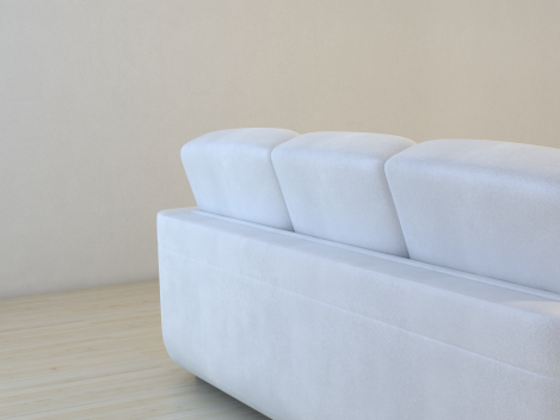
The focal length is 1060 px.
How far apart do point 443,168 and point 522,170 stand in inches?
9.1

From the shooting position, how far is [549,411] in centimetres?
188

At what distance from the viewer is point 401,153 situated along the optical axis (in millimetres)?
2413

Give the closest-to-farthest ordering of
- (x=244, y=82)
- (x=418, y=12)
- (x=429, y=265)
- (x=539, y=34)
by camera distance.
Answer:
(x=429, y=265) < (x=244, y=82) < (x=418, y=12) < (x=539, y=34)

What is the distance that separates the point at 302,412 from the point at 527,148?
0.99 m

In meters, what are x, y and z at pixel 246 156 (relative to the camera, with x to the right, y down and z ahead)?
(-0.10, -0.15, 3.07)

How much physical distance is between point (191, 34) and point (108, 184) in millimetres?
883

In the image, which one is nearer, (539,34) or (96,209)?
(96,209)

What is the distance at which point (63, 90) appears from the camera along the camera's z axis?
5.19 meters

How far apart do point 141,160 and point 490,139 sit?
2.24 meters

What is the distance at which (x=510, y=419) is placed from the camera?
1971 millimetres

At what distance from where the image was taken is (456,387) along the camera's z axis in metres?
2.12

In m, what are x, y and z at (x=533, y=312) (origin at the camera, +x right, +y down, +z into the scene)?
(0.46, 0.19, 1.90)

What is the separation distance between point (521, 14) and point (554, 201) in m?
4.77

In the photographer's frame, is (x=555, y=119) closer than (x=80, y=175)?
No

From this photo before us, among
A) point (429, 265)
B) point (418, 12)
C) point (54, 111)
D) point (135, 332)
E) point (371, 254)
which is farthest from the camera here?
point (418, 12)

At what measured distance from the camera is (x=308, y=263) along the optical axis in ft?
8.64

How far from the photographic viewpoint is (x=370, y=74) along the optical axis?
5.98 meters

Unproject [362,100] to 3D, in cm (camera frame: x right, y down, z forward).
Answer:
(47, -62, 598)

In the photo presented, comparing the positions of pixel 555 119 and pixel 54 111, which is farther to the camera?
pixel 555 119

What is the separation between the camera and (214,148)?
3.26 m

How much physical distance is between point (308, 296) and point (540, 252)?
0.77 meters

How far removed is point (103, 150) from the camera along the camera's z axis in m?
5.31
